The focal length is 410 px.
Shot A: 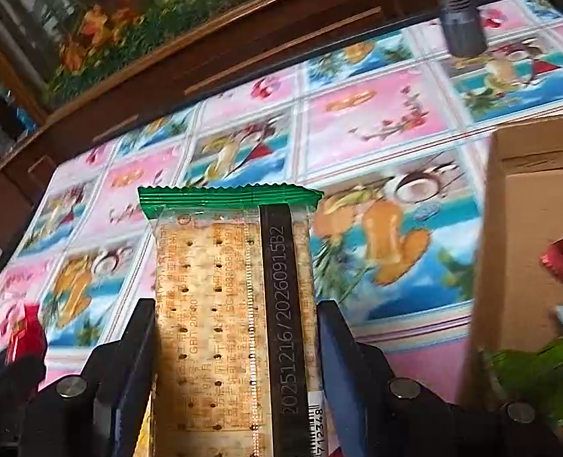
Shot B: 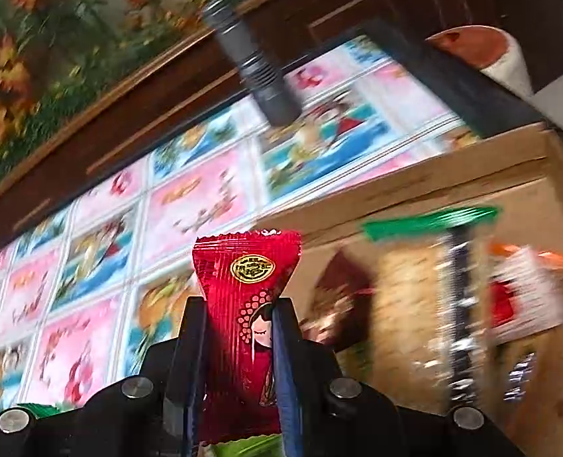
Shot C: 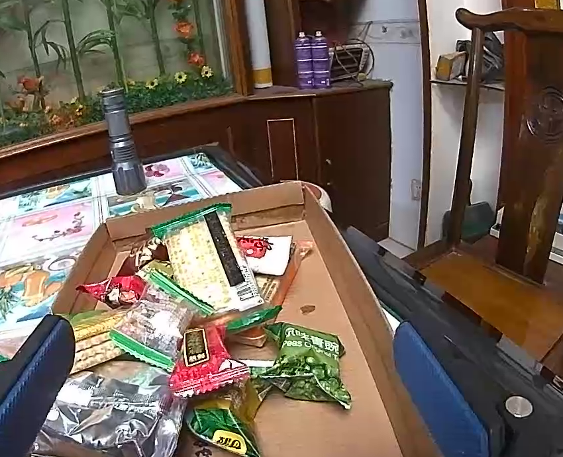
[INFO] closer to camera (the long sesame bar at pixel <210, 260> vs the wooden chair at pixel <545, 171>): The long sesame bar
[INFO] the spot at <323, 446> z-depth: 0.19 m
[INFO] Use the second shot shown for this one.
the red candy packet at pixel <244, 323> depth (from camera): 0.11 m
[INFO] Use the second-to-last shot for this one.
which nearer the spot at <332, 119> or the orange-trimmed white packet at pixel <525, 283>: The orange-trimmed white packet at pixel <525, 283>
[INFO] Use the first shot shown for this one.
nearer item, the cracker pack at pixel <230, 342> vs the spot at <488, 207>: The cracker pack at pixel <230, 342>
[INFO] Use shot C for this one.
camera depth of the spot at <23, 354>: 0.08 m
